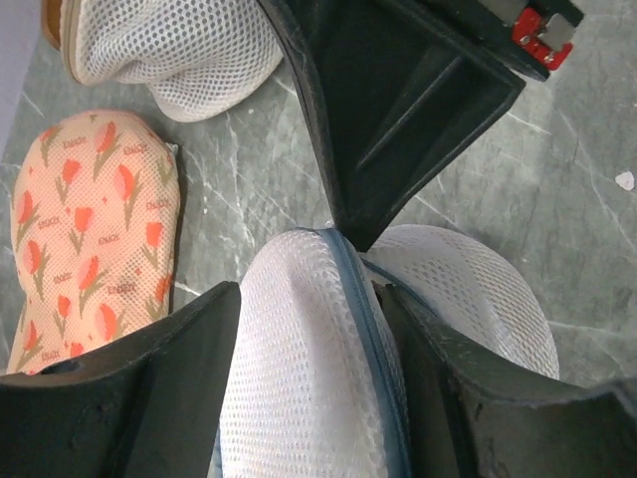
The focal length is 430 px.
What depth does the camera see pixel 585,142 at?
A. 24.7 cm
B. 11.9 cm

A

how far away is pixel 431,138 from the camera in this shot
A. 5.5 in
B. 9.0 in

A

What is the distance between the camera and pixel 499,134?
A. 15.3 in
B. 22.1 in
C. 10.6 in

C

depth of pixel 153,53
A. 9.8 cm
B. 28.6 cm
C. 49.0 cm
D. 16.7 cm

B

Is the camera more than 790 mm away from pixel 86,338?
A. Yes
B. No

B

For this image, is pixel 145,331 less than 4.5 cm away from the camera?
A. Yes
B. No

B

